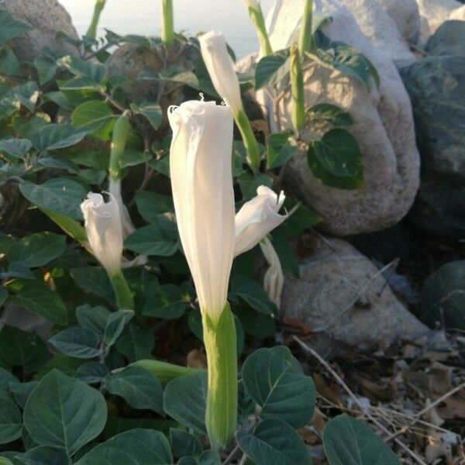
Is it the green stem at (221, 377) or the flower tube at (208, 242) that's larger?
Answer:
The flower tube.
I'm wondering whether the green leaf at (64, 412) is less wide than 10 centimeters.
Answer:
Yes.
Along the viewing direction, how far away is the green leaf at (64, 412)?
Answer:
Around 57.6 centimeters.
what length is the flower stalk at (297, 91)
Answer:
Around 8.2 centimeters.
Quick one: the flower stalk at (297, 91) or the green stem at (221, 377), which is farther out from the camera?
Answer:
The flower stalk.
